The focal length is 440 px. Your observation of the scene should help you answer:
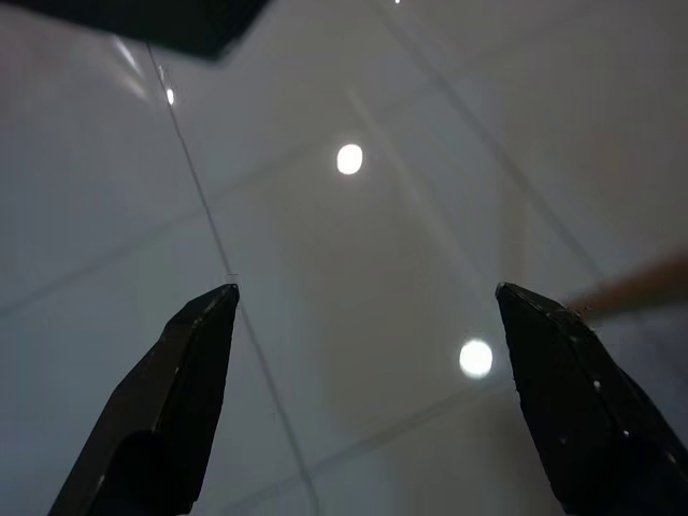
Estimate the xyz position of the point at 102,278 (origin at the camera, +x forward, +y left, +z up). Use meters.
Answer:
(0.842, 0.472, -0.048)

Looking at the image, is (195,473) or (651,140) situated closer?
(195,473)

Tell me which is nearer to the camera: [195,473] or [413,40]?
[195,473]

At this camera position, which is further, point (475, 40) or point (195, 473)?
point (475, 40)

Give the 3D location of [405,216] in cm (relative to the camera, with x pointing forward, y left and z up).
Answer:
(82.0, -11.1, 7.1)

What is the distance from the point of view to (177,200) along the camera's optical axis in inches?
34.03

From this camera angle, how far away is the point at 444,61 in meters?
0.880

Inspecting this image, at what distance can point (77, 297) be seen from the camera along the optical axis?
2.758ft

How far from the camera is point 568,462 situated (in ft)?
0.252

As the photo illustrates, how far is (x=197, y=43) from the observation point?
0.983 m

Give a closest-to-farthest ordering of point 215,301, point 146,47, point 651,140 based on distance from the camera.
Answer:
1. point 215,301
2. point 651,140
3. point 146,47

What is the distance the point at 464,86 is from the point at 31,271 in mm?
941

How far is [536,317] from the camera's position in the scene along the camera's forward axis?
92 mm

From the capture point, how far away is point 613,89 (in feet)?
2.751

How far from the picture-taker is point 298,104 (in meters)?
0.892

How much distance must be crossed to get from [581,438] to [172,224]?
0.870 metres

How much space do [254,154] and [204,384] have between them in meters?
0.835

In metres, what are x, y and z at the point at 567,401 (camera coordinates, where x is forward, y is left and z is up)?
(0.079, -0.040, -0.027)

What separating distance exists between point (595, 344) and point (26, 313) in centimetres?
102.9

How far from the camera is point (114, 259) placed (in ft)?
2.783

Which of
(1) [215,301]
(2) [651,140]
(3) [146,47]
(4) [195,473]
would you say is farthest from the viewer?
(3) [146,47]

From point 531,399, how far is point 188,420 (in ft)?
0.227

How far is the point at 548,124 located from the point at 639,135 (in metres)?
0.169
